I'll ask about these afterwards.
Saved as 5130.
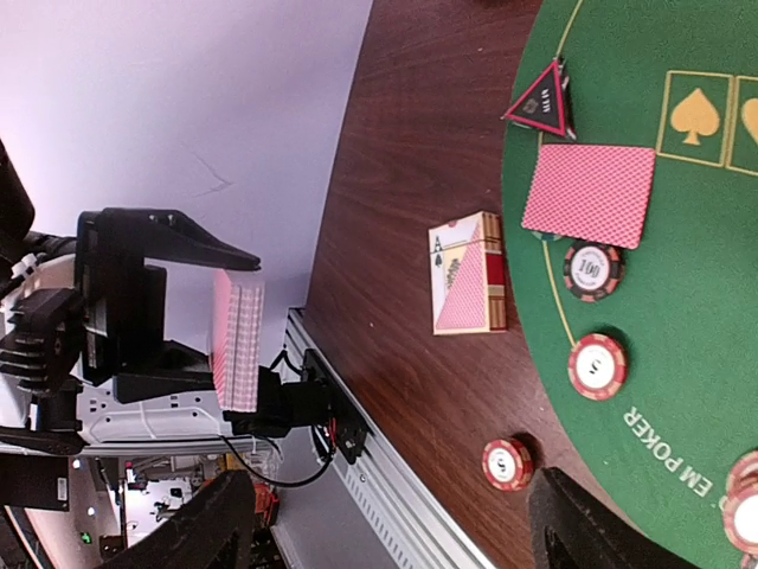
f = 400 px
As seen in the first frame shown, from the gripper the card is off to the right.
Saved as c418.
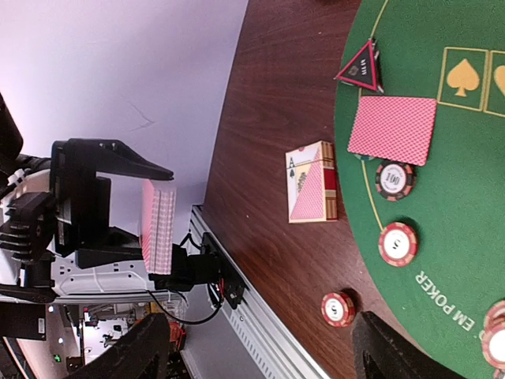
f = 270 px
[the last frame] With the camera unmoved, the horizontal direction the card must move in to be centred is left.
